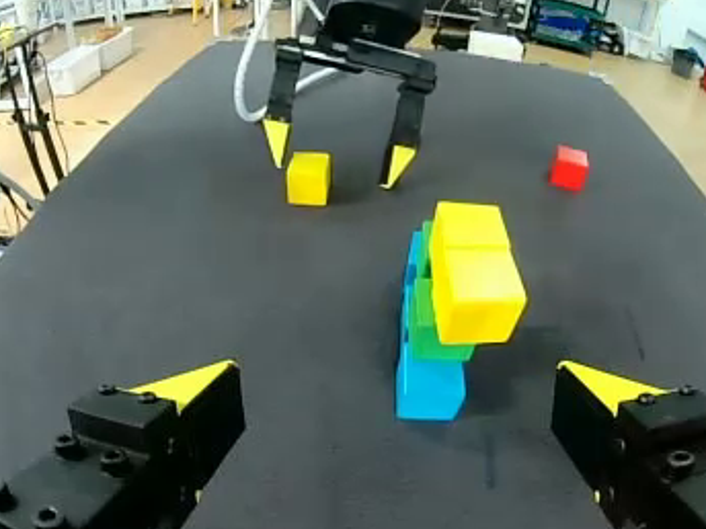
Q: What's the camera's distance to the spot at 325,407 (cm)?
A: 22.0
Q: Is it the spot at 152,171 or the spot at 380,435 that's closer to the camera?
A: spot at 380,435
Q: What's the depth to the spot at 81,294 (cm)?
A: 26.4
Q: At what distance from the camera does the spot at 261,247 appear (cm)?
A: 30.3
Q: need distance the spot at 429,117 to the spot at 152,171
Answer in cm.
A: 29.5
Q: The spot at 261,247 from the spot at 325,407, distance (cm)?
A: 13.0
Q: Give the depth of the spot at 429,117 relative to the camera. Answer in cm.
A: 45.1
